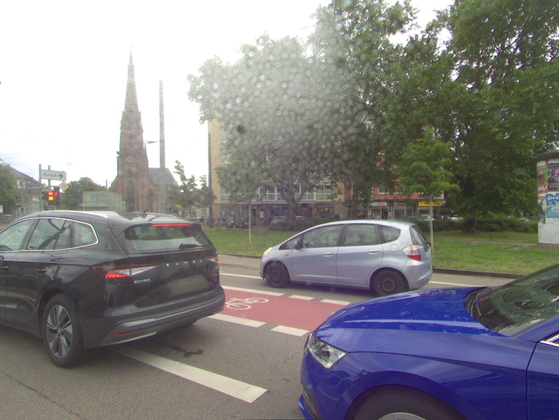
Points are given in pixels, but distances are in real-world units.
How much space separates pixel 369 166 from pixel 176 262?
27.8 metres

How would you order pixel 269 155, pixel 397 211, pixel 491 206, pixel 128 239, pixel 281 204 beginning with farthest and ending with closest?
1. pixel 397 211
2. pixel 281 204
3. pixel 269 155
4. pixel 491 206
5. pixel 128 239

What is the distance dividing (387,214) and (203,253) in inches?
2152

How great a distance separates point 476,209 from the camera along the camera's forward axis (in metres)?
24.2

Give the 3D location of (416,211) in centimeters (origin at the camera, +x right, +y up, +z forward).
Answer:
(2055, -20, 5141)

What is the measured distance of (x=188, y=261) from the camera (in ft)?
12.8

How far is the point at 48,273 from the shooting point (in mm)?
3612

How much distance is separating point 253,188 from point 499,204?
17.4 m

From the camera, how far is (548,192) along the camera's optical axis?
15.1 m

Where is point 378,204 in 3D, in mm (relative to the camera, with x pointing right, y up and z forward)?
(14721, 775, 50955)

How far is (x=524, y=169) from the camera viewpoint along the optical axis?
22698 mm

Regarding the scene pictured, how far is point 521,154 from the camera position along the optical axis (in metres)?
25.3

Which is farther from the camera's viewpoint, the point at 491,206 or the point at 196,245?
the point at 491,206

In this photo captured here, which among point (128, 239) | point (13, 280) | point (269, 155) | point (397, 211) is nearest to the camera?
point (128, 239)

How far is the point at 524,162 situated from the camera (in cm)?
2420

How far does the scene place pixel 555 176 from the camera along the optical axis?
14.9 m

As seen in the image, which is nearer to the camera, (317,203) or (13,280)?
(13,280)

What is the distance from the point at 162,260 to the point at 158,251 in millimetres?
106

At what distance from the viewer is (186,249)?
397cm

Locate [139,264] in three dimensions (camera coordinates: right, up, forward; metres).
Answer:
(-1.40, -0.52, 3.43)

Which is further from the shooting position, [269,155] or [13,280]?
[269,155]

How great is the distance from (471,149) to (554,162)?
11.4 meters

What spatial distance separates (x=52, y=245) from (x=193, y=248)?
5.01 ft
